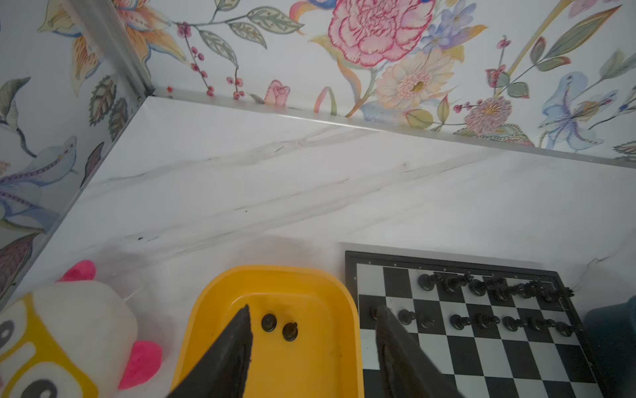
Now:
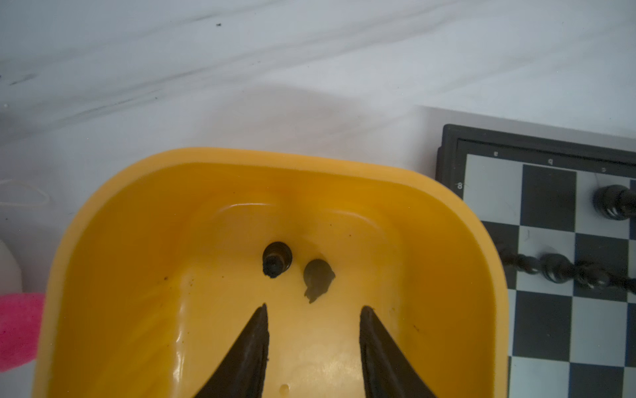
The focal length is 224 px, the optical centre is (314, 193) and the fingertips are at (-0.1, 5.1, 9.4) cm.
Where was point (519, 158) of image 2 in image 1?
[381, 264]
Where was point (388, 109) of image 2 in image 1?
[322, 244]
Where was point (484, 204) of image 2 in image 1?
[368, 286]
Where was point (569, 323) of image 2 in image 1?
[420, 348]
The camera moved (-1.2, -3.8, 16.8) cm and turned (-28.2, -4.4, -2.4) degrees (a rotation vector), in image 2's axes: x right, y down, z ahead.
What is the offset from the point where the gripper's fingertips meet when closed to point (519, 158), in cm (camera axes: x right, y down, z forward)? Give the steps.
In image 1: (381, 264)
Lens distortion: small
Without the rotation = (381, 264) rotated by (28.2, 4.4, 2.4) degrees = (397, 154)
Disparity in x = 397 - 519 = -122 px
Pixels from centre = 397 - 314 = 83 px
Depth = (focal length · move right - pixels from centre · move ahead) / disparity = (224 · (-1.2) - 83 · 16.8) / (-122) = (-268.8 - 1394.4) / (-122) = -1663.2 / (-122) = 13.6 cm
Right of the camera = (x - centre x) · depth / focal length = (519 - 314) · 13.6 / 224 = 12.4 cm
Down from the camera = (y - centre y) · depth / focal length = (158 - 193) · 13.6 / 224 = -2.1 cm
Offset = (right, down, depth) - fingertips = (12.4, -2.1, 13.6) - (-0.1, 5.1, 9.4) = (12.5, -7.2, 4.2) cm
Would the fingertips close on that exact spot? no
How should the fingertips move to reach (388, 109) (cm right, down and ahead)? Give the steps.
In image 1: (322, 244)
Lens distortion: small
Without the rotation = (322, 244) rotated by (28.2, 4.4, 2.4) degrees = (340, 132)
Disparity in x = 340 - 388 = -48 px
Pixels from centre = 340 - 314 = 26 px
Depth = (focal length · move right - pixels from centre · move ahead) / disparity = (224 · (-1.2) - 26 · 16.8) / (-48) = (-268.8 - 436.8) / (-48) = -705.6 / (-48) = 14.7 cm
Right of the camera ≈ 4.8 cm
Down from the camera ≈ -5.1 cm
Offset = (right, down, depth) - fingertips = (4.8, -5.1, 14.7) - (-0.1, 5.1, 9.4) = (4.9, -10.2, 5.3) cm
Would the fingertips close on that exact spot? no
